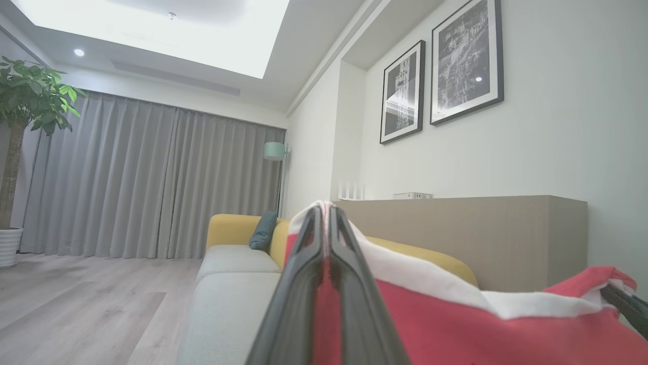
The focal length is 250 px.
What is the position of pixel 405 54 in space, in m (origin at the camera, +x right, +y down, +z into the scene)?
(0.586, -1.000, 1.757)

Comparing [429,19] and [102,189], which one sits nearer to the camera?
[429,19]

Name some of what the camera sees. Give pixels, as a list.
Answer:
- garment [455,324]

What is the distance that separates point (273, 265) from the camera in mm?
1869

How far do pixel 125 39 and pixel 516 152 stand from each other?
365.6cm

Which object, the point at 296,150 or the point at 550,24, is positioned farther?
the point at 296,150

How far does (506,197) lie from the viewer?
79.5cm

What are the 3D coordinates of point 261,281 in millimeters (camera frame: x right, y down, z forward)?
(-354, 502, 1407)

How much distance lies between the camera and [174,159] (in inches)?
134.65

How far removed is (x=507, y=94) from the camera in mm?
1076

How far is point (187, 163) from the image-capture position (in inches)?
137.06

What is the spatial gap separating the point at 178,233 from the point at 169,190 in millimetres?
615

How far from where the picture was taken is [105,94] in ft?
10.27

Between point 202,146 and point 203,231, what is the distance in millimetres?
1239

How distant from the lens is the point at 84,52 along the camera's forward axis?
9.171ft

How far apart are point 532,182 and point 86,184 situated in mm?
4321

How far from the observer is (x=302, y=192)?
2855mm
